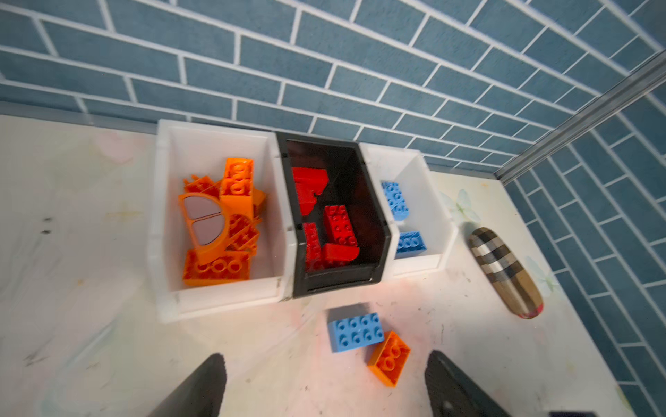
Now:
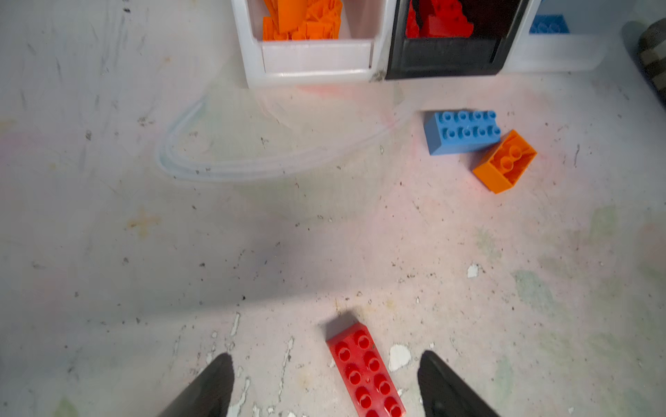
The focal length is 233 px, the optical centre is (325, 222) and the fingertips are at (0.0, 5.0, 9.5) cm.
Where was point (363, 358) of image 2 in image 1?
out of view
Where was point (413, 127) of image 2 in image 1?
[318, 326]
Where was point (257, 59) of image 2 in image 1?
[171, 305]
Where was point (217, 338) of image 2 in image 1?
out of view
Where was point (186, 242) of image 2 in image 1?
out of view
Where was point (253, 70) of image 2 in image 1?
[166, 312]
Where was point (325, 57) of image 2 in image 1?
[237, 294]
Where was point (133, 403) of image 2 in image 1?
out of view
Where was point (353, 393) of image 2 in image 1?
out of view
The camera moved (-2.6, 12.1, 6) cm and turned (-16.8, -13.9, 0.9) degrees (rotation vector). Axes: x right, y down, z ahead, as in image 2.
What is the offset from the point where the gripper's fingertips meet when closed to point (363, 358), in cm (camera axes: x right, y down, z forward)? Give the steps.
In image 1: out of view, so can't triangulate
Depth by eye: about 17.0 cm
Right of the camera: about 2.8 cm
Down from the camera: about 9.2 cm
Offset = (right, down, depth) - fingertips = (2.8, 9.2, 17.0) - (0.0, 5.0, 9.5) = (2.8, 4.2, 7.5) cm
If I closed now, would that point be between the fingertips? no
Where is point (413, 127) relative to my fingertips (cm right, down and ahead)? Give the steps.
In image 1: (318, 326)
Lens distortion: small, but non-square pixels can throw off triangulation
Depth by eye: about 23.6 cm
Right of the camera: about 8.9 cm
Down from the camera: about -9.1 cm
Offset = (right, down, depth) - fingertips = (8.9, -9.1, 23.6) - (0.0, 5.0, 9.5) = (8.9, -14.1, 14.1) cm
If I closed now, would that point be between the fingertips? no
